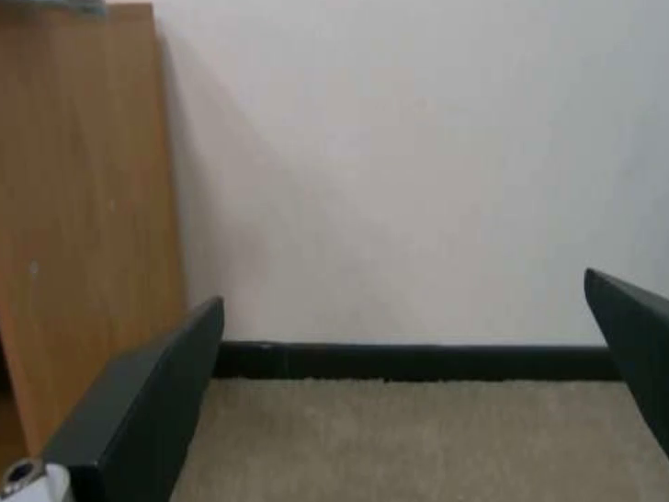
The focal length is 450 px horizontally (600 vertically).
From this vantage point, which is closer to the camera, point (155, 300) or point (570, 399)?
point (155, 300)

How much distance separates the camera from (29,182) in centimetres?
39.4

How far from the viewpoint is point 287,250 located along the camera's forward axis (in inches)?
28.41

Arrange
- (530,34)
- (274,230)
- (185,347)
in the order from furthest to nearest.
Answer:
(274,230), (530,34), (185,347)

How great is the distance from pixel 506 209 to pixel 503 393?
0.258m

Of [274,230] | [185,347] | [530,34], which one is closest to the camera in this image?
[185,347]

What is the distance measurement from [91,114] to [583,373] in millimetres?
797

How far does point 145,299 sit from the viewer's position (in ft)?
1.990

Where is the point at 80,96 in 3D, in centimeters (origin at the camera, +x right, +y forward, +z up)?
(-24.7, 45.5, 11.3)

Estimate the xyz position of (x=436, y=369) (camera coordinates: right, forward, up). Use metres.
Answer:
(0.180, 0.777, -0.156)

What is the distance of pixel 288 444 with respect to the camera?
27.49 inches

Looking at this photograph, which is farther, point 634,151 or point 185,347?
point 634,151

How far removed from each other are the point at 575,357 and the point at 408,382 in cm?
29.7

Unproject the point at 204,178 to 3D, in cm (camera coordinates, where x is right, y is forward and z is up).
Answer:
(-19.4, 69.1, 8.1)

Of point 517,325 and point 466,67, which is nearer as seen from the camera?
point 466,67

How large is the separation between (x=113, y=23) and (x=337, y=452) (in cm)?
51.7

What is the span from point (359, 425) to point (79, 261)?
44.3cm

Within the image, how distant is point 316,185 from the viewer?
2.249 feet

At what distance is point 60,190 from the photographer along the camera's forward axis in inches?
16.96

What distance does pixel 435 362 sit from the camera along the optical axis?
2.534 ft

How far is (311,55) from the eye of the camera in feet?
2.062

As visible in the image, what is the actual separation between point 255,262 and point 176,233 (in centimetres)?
12.1

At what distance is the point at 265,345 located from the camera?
78.2cm
